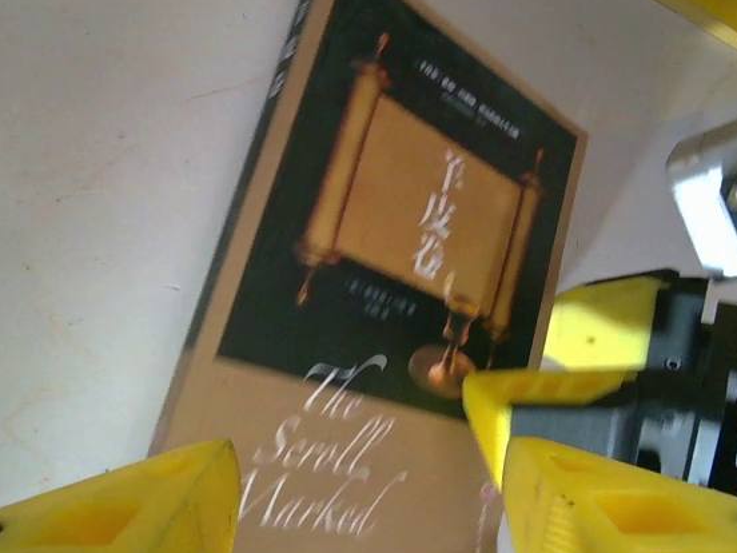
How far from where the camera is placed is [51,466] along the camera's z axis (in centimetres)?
13.6

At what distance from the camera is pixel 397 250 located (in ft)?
0.607

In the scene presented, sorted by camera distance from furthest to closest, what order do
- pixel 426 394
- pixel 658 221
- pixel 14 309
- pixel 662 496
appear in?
pixel 658 221, pixel 426 394, pixel 14 309, pixel 662 496

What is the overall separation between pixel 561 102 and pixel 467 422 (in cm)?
17.2

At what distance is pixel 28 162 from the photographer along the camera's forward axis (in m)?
0.131

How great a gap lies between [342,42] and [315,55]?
0.042 ft

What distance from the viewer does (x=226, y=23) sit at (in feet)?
0.533

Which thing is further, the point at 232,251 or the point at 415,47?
the point at 415,47

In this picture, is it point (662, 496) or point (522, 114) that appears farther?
point (522, 114)

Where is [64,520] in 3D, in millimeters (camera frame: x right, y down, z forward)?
(-40, 32, 68)

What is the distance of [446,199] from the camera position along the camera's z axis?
7.85 inches

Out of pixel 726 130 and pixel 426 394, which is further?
pixel 426 394

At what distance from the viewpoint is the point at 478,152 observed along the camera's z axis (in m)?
0.211

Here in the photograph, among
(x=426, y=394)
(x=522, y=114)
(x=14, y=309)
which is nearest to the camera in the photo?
(x=14, y=309)

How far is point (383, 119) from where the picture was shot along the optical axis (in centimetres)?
18.3

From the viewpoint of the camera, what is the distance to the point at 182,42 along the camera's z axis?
0.506ft

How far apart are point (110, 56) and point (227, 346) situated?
0.087m

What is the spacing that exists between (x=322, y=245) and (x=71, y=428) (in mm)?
87

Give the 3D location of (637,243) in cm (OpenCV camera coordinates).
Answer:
(16.4, -2.0, 32.1)

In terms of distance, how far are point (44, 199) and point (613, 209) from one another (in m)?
0.283

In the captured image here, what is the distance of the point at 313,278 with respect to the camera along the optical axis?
0.165 m

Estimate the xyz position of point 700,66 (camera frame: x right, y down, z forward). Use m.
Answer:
(0.238, -0.151, 0.373)

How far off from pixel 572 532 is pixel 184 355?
11.6 centimetres
